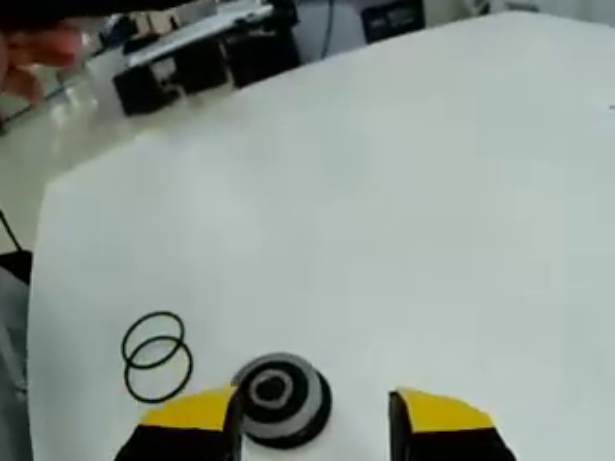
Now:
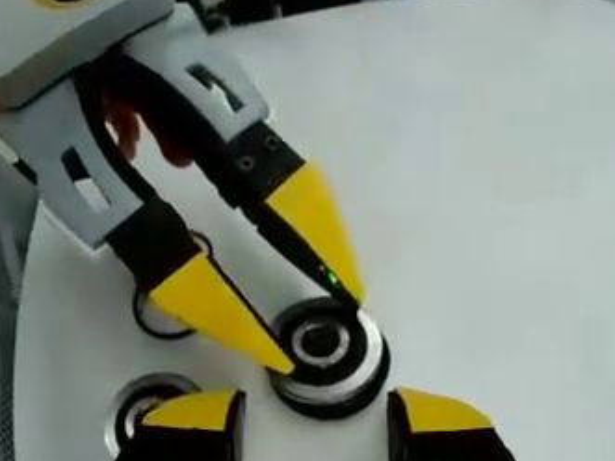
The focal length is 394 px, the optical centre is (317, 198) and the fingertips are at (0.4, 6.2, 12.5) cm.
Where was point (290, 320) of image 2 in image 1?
[249, 371]
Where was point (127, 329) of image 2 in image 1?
[121, 399]
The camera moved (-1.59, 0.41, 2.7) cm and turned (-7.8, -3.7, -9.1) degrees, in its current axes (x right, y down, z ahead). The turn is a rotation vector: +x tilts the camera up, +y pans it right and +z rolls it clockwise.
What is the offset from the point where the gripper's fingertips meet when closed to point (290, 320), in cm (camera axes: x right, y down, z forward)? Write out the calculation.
Same point in image 1: (249, 371)
Lens distortion: too large to triangulate
Estimated depth ≈ 13.4 cm
Right of the camera ≈ -0.9 cm
Down from the camera ≈ 4.3 cm
From the fingertips = (right, down, depth) − fingertips = (-0.9, 4.3, 13.4) − (0.4, 6.2, 12.5) = (-1.3, -1.9, 0.9) cm
Between the fingers? no
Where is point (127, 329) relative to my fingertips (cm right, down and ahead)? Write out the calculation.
Same point in image 1: (121, 399)
Lens distortion: too large to triangulate
Estimated depth ≈ 15.8 cm
Right of the camera ≈ -8.7 cm
Down from the camera ≈ 6.0 cm
From the fingertips = (right, down, depth) − fingertips = (-8.7, 6.0, 15.8) − (0.4, 6.2, 12.5) = (-9.1, -0.2, 3.3) cm
Between the fingers? no
